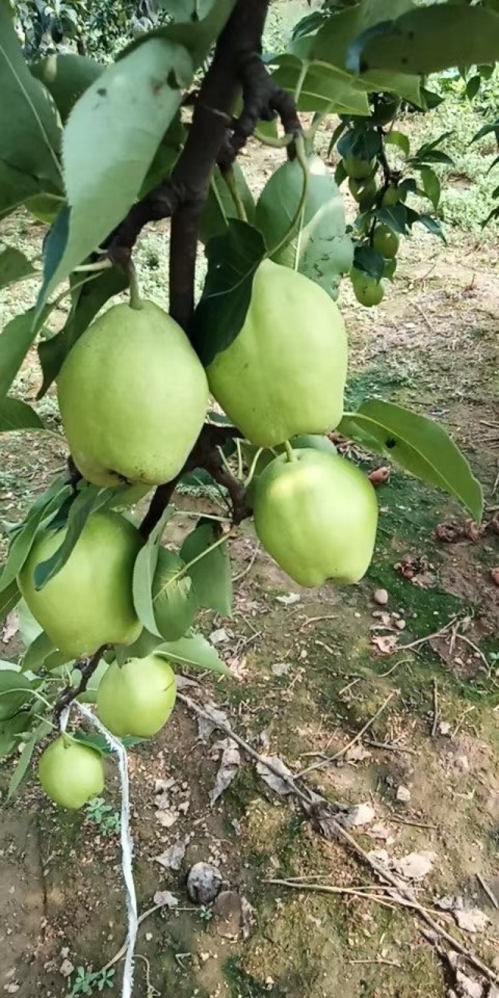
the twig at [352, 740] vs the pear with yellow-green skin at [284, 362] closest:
the pear with yellow-green skin
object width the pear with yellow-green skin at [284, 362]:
6 cm
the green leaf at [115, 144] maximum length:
12 cm
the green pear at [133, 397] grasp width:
9 cm
